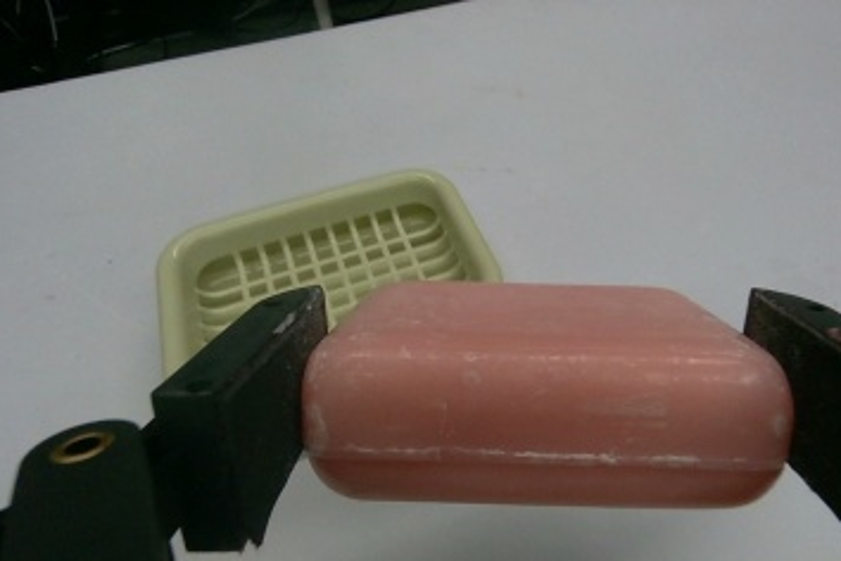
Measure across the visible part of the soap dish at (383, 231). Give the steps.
True span ≈ 12.0 cm
Edges: (159, 306), (470, 218)
Span in pixels = √((470 - 159)² + (306 - 218)²) = 323 px
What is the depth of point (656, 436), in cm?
7.0
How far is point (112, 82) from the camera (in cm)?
31.5
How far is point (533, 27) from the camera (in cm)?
36.4
